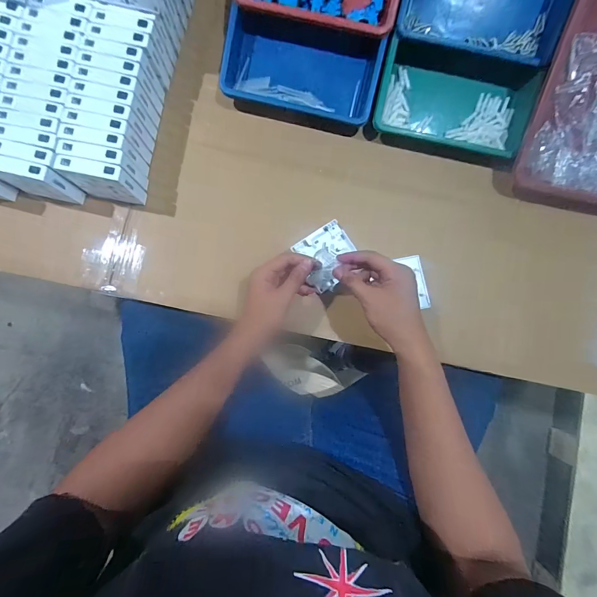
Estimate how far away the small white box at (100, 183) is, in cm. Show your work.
Endpoints: (55, 170), (145, 191)
Actual size ≈ 13.4 cm
Size in the image = √((145 − 55)² + (191 − 170)²) = 92 px
Focal length ≈ 320 px
Depth = focal length × actual size / size in the image = 320 × 13.4 / 92 = 46.6 cm
